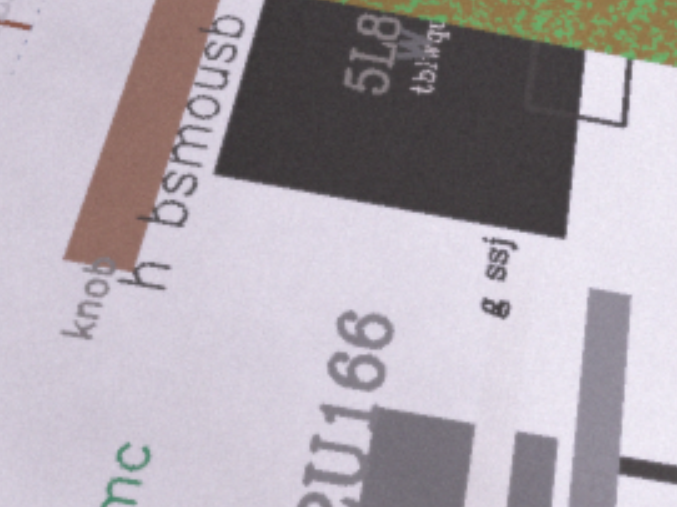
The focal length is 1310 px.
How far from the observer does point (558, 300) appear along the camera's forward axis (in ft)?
0.574

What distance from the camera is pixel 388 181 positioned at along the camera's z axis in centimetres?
18.4

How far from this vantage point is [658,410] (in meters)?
0.167

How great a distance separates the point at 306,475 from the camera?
0.528ft

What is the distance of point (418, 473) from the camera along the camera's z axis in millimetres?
161

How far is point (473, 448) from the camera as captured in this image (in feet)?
0.536
